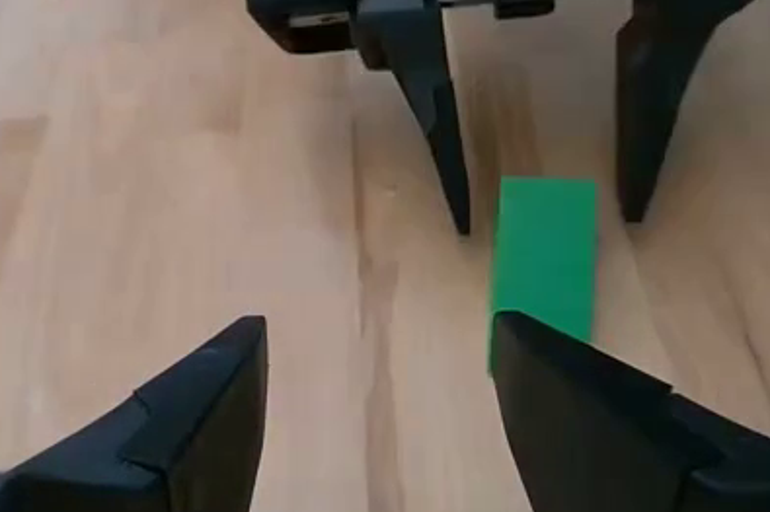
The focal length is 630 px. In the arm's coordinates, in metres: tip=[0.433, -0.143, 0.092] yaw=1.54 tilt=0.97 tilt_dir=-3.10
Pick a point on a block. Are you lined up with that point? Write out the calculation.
Block: at (544, 250)
Going straight down, the gripper lands at: (387, 496)
Error right in the image ≈ 0.055 m
Error up in the image ≈ 0.066 m
Image right, in the arm's axes = (cos(yaw), sin(yaw)) = (cos(1.54), sin(1.54)) = (0.031, 1.000)
Image up, in the arm's axes = (-sin(yaw), cos(yaw)) = (-1.000, 0.031)
Move = error right × image right + error up × image up = 0.055 × (0.031, 1.000) + 0.066 × (-1.000, 0.031) = (-0.064, 0.057) m
Target = tip + move = (0.433, -0.143) + (-0.064, 0.057) = (0.369, -0.086) m
Distance to move = √((-0.064)² + 0.057²) = 0.086 m
Lined up (within 0.02 m)? 0.086 ≥ 0.02, so no
